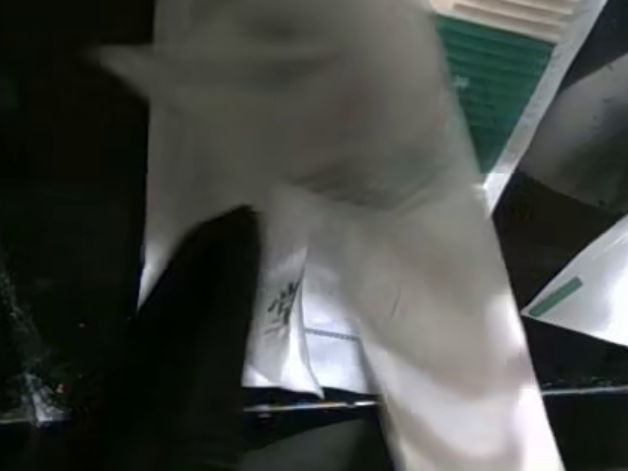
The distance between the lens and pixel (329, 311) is 19 centimetres.
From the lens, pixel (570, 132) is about 19 centimetres away.
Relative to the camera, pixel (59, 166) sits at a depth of 19 centimetres.
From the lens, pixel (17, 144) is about 18 centimetres away.
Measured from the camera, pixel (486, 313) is 18 centimetres away.
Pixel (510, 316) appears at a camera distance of 18 centimetres.
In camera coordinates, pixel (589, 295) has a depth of 18 centimetres.
